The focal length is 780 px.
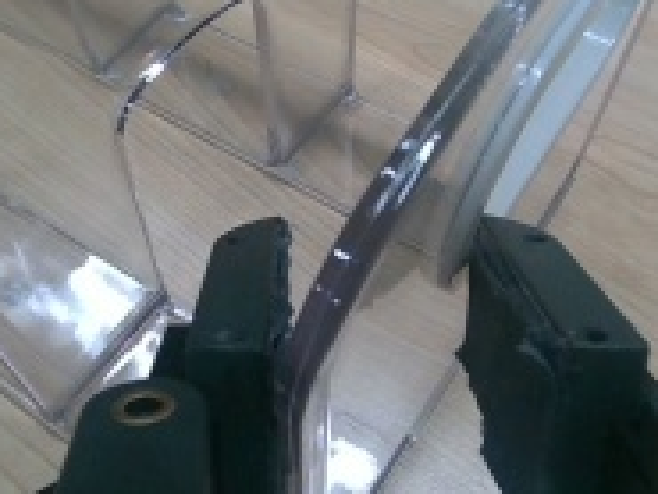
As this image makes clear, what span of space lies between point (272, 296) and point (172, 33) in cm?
21.9

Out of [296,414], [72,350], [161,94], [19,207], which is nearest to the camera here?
[296,414]

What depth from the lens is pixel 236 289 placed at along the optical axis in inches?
3.40

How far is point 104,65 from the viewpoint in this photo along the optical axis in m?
0.274

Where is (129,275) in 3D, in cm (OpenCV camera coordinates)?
(-5.9, 0.8, 22.7)

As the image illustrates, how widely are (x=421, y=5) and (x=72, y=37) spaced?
0.427 ft

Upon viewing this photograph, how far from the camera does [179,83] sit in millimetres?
268

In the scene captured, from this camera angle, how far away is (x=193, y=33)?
11.01 inches

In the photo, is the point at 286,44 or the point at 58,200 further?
the point at 286,44

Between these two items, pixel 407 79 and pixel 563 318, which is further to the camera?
pixel 407 79

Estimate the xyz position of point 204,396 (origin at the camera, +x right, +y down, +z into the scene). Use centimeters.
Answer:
(-1.2, 1.4, 7.5)

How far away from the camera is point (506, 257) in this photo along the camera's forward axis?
9.2 centimetres

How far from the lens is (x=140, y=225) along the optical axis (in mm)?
236

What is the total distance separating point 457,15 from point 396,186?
227 mm

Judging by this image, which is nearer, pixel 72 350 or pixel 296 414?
pixel 296 414

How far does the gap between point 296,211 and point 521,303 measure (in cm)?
15.9

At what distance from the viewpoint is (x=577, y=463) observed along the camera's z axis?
0.076m

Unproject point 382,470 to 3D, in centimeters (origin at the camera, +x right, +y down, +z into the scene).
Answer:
(1.3, 5.7, 19.7)

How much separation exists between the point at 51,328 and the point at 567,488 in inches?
6.84

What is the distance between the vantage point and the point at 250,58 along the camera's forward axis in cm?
27.4

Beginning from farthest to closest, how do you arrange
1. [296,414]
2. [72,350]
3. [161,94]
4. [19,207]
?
[161,94] → [19,207] → [72,350] → [296,414]

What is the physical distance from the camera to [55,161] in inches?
9.82

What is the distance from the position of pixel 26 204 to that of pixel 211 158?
6.0 cm
